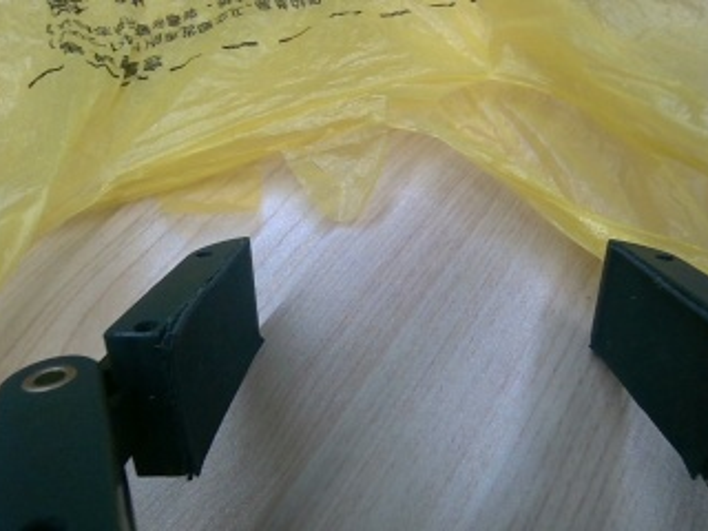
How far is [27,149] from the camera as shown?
0.388 ft

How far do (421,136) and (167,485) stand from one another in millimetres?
100

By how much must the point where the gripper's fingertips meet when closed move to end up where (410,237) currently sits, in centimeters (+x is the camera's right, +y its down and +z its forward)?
(-0.4, -1.4, 0.2)

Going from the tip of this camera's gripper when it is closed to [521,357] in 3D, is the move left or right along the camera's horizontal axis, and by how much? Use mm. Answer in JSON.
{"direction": "right", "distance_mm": 18}

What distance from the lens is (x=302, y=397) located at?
0.098m

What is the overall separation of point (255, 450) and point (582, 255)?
7.8cm

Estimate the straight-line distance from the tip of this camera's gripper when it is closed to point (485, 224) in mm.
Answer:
23

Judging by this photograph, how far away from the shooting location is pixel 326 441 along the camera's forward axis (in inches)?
3.69

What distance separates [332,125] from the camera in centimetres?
12.1

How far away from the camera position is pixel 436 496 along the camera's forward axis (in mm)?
88

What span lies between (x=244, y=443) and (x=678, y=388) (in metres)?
0.076

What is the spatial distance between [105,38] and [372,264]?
0.320 feet

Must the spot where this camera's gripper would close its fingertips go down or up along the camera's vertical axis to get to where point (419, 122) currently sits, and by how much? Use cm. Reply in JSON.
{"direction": "up", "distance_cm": 4.5}

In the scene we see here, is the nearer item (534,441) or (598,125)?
(534,441)

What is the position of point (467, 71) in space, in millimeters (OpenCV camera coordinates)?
(31, -52, 126)

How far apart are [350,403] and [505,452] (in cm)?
3.2

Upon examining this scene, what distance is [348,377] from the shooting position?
3.91 inches

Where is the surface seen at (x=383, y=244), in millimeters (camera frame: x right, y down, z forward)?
(7, -5, 114)

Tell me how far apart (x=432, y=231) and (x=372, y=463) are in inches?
2.13

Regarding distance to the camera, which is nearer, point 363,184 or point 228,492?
point 228,492

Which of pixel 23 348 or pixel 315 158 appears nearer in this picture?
pixel 23 348

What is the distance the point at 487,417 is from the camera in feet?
0.307

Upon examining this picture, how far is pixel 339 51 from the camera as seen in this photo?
0.134 metres

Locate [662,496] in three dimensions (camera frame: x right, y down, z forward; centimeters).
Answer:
(5.7, 4.3, 8.5)

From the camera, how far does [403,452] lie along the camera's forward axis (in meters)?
0.092
